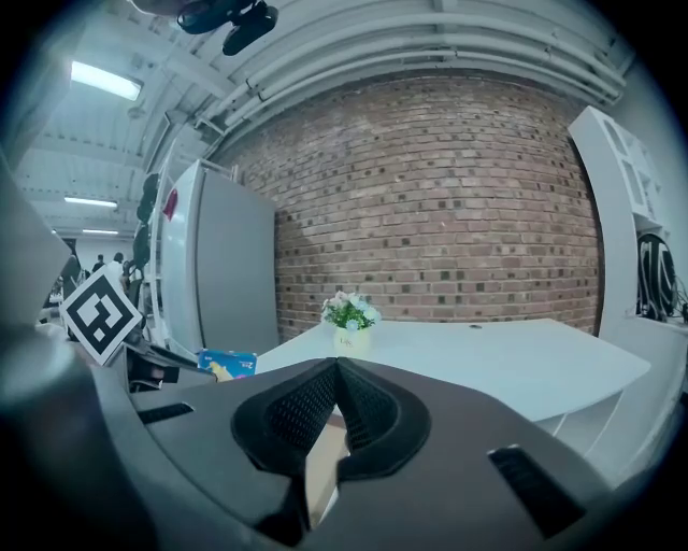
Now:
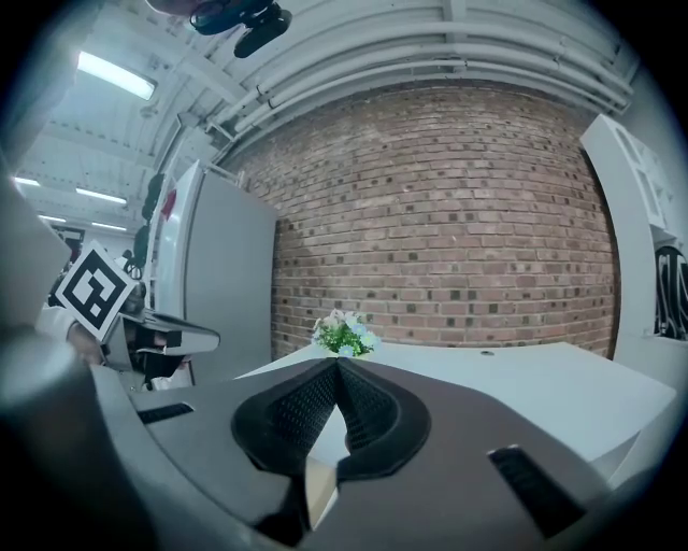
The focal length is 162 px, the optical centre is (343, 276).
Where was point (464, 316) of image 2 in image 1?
[454, 295]
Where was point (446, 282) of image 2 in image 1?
[436, 264]
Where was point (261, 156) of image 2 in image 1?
[254, 149]
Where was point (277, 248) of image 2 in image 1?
[277, 239]
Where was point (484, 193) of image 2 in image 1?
[471, 181]
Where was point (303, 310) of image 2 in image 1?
[306, 296]
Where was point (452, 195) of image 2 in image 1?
[440, 183]
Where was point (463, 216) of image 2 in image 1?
[452, 203]
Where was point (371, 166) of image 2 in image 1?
[364, 157]
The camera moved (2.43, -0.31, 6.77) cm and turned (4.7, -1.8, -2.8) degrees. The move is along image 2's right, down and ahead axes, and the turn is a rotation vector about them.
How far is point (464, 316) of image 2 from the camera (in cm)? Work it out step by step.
Match in image 1: (454, 295)
Lens distortion: too large to triangulate
Depth by eye ~ 59.0 cm
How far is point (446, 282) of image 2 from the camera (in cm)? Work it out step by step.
Match in image 1: (436, 264)
Lens distortion: too large to triangulate
Depth by eye ~ 63.1 cm
